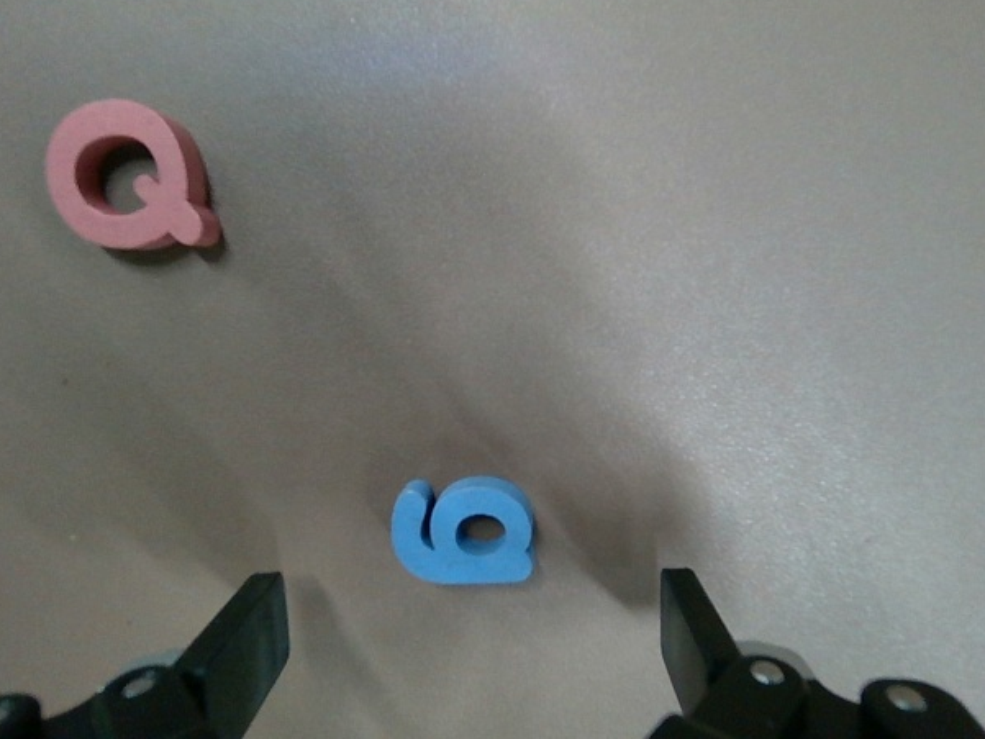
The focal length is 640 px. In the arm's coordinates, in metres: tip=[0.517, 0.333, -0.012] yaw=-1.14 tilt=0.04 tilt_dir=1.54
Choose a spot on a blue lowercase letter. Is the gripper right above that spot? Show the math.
Blue lowercase letter: pixel (466, 530)
Going straight down, the gripper lands at: (474, 579)
Error right in the picture ≈ -0.001 m
Error up in the picture ≈ 0.017 m
Picture right, in the arm's axes = (cos(yaw), sin(yaw)) = (cos(-1.14), sin(-1.14)) = (0.418, -0.909)
Picture up, in the arm's axes = (-sin(yaw), cos(yaw)) = (0.909, 0.418)
Move = error right × picture right + error up × picture up = -0.001 × (0.418, -0.909) + 0.017 × (0.909, 0.418) = (0.015, 0.008) m
Goal = tip + move = (0.517, 0.333) + (0.015, 0.008) = (0.532, 0.341) m
Length of the move = √(0.015² + 0.008²) = 0.017 m
Lined up (within 0.02 m)? 0.017 < 0.02, so yes
